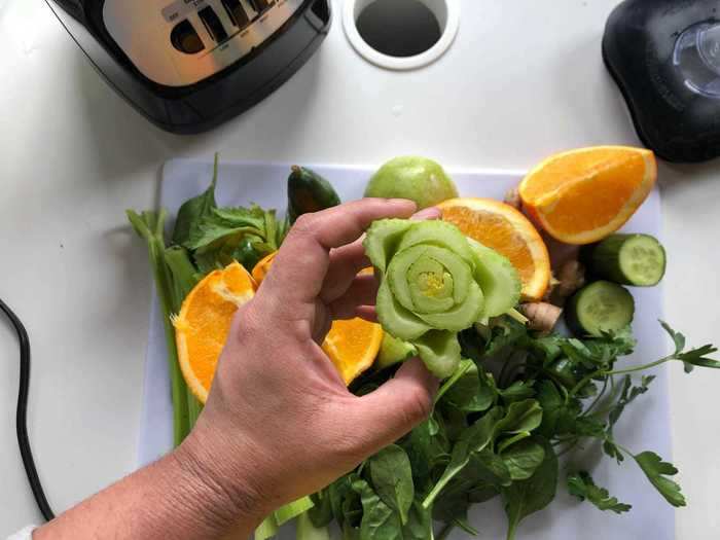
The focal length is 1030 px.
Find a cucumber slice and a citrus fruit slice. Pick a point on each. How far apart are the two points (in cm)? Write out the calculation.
Cucumber slice: at (630, 259), depth ≈ 81.9 cm
Citrus fruit slice: at (209, 323), depth ≈ 80.8 cm
Gap in the image plane ≈ 33.6 cm
Depth gap = 81.9 − 80.8 = 1.1 cm
Distance = √(gap in the image plane² + depth gap²) = √(33.6² + 1.1²) = 33.6 cm
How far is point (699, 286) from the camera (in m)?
0.868
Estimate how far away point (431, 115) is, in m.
0.882
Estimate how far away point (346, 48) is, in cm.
88.8
